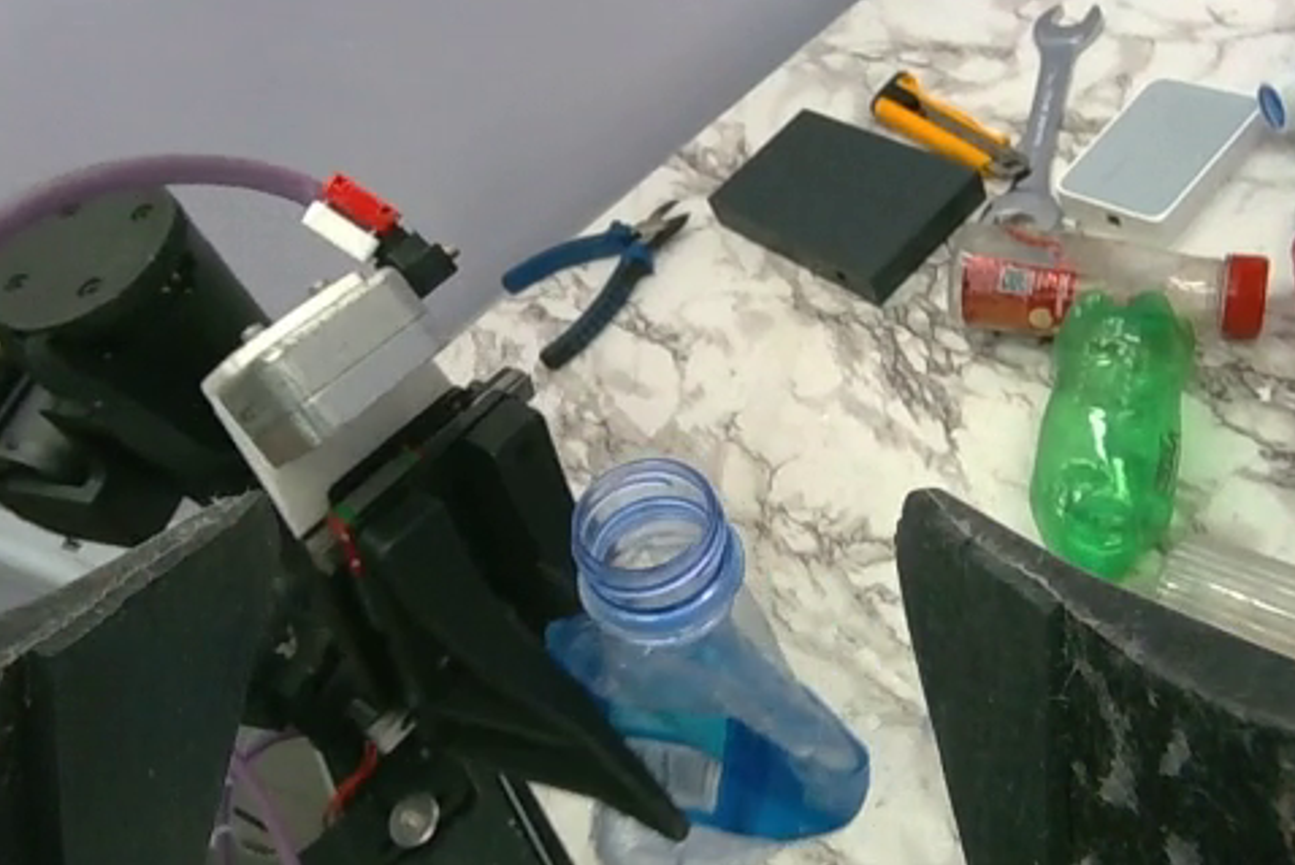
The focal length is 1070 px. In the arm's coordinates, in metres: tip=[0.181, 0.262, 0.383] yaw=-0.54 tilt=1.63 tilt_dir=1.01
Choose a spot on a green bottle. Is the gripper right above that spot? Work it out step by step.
Green bottle: pixel (1106, 473)
Where the gripper would land: below the picture
Gap right in the picture ~ 0.095 m
Gap up in the picture ~ 0.200 m
Picture right, in the arm's axes = (cos(yaw), sin(yaw)) = (cos(-0.54), sin(-0.54)) = (0.858, -0.514)
Picture up, in the arm's axes = (-sin(yaw), cos(yaw)) = (0.514, 0.858)
Move = gap right * picture right + gap up * picture up = 0.095 * (0.858, -0.514) + 0.200 * (0.514, 0.858) = (0.184, 0.123) m
Goal = tip + move = (0.181, 0.262) + (0.184, 0.123) = (0.365, 0.385) m
Length of the move = sqrt(0.184**2 + 0.123**2) = 0.221 m
Lined up (within 0.02 m)? 0.221 >= 0.02, so no
